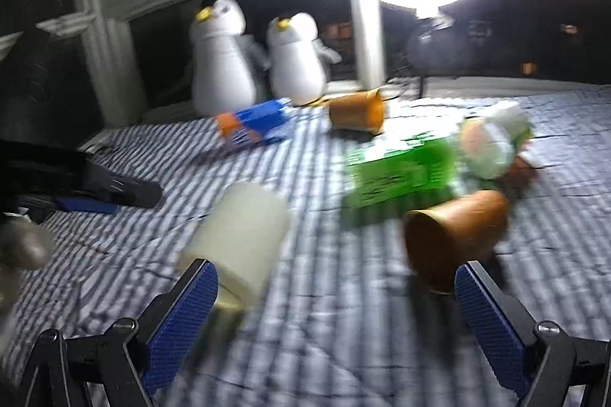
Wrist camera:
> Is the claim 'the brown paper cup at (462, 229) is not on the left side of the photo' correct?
yes
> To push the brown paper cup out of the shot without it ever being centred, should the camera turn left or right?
left
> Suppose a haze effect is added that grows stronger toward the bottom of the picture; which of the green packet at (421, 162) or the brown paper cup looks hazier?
the brown paper cup
